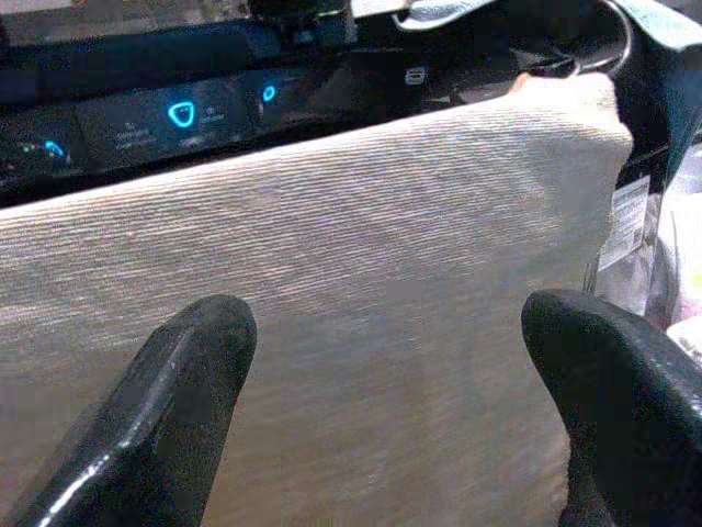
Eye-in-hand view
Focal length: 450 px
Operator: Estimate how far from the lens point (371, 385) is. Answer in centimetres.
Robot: 19.7
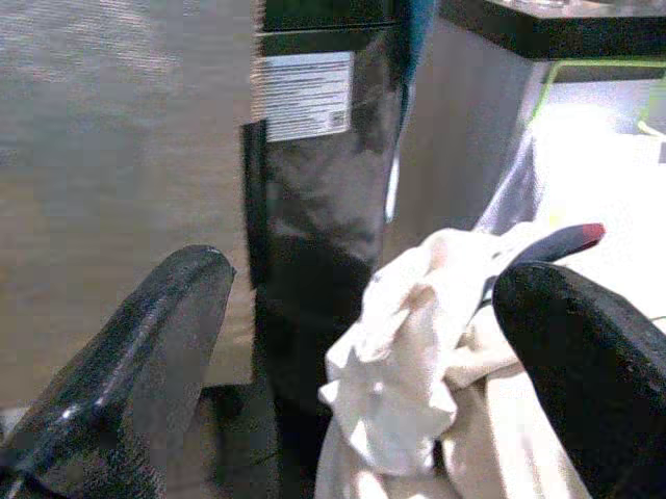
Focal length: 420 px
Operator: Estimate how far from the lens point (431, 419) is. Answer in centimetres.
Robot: 18.6
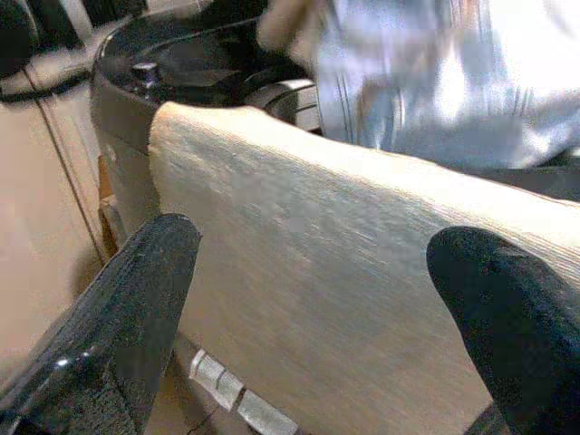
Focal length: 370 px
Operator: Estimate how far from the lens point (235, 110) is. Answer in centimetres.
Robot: 30.7
